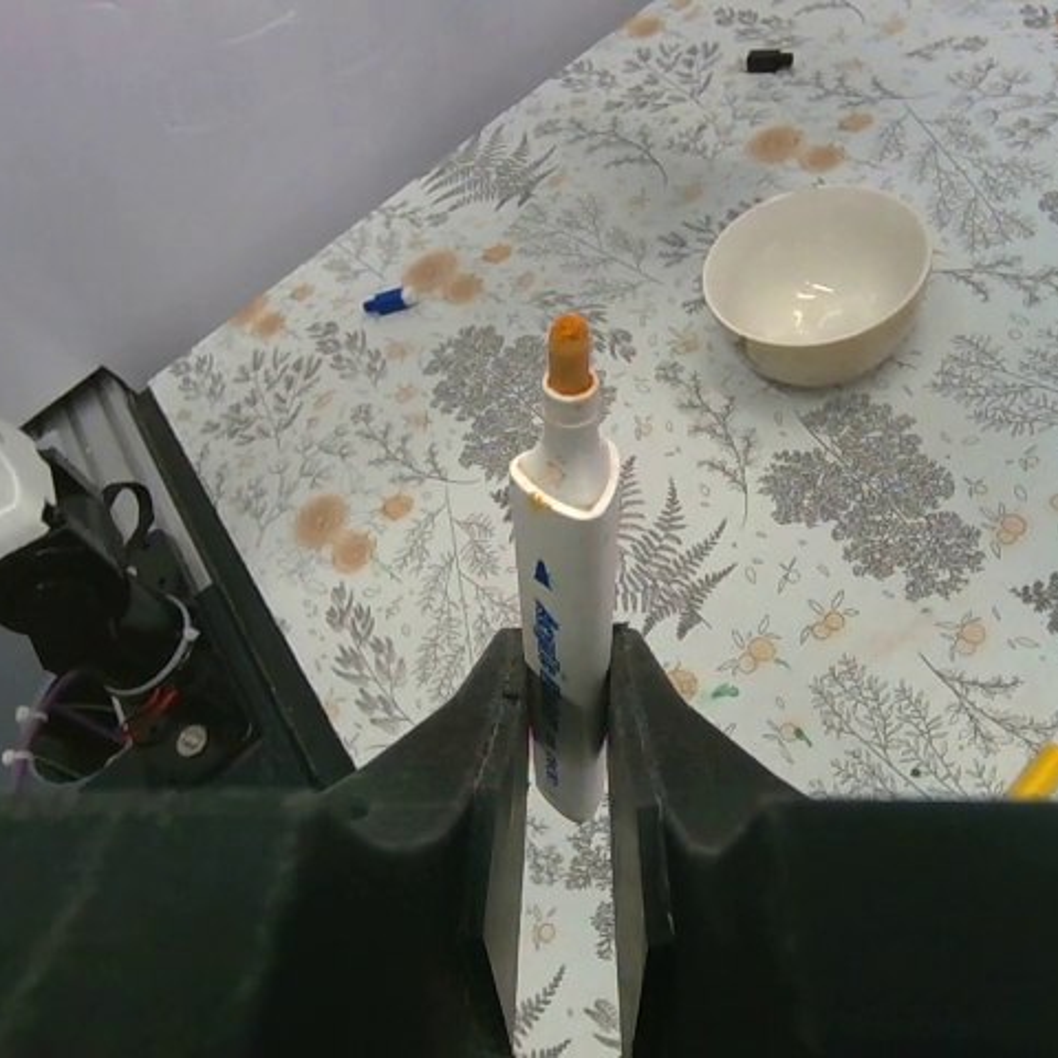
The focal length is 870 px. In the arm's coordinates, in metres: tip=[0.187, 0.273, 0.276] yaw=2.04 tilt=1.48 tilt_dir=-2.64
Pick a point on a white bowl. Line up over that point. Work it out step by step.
White bowl: pixel (816, 276)
Going straight down, the gripper lands at: (783, 925)
Offset right in the picture ≈ 0.068 m
Offset up in the picture ≈ 0.335 m
Picture right, in the arm's axes = (cos(yaw), sin(yaw)) = (cos(2.04), sin(2.04)) = (-0.452, 0.892)
Picture up, in the arm's axes = (-sin(yaw), cos(yaw)) = (-0.892, -0.452)
Move = offset right * picture right + offset up * picture up = 0.068 * (-0.452, 0.892) + 0.335 * (-0.892, -0.452) = (-0.330, -0.091) m
Goal = tip + move = (0.187, 0.273) + (-0.330, -0.091) = (-0.143, 0.182) m
Distance to move = sqrt((-0.330)^2 + (-0.091)^2) = 0.342 m
Already lined up (within 0.02 m)? 0.342 >= 0.02, so no
